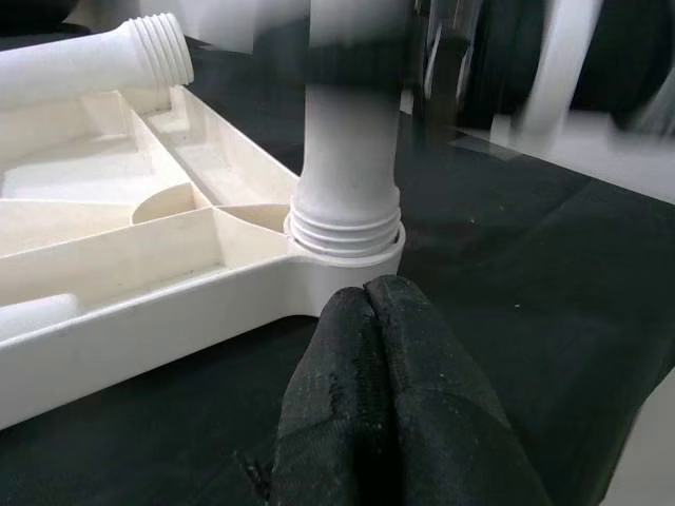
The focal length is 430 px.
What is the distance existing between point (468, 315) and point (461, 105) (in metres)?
0.118

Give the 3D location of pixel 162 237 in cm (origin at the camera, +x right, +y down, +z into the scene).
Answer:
(-8.4, -0.8, 20.1)

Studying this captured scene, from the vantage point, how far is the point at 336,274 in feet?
0.602

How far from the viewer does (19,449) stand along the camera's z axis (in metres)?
0.146

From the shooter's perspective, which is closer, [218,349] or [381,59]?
[381,59]

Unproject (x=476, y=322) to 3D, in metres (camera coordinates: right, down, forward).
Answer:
(0.068, 0.035, 0.215)

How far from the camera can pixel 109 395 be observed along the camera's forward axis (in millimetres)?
166

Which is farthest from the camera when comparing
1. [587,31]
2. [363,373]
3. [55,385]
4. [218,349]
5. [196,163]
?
[196,163]

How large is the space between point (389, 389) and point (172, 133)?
1.193ft

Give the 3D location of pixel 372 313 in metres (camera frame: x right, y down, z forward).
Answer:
(0.006, 0.011, 0.080)

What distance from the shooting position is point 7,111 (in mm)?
318

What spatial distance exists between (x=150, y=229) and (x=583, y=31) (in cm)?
18.1

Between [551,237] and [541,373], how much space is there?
0.415 feet

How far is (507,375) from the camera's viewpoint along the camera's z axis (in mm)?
190

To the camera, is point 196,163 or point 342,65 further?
point 196,163

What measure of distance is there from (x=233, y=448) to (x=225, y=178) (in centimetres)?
20.6

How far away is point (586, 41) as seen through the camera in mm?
110

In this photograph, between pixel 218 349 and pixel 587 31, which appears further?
pixel 218 349

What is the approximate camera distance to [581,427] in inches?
6.80

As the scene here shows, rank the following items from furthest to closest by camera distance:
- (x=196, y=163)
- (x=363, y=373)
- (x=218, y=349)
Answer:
(x=196, y=163) → (x=218, y=349) → (x=363, y=373)

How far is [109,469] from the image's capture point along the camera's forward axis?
142mm

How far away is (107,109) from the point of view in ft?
1.169

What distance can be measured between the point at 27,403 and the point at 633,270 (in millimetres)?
316
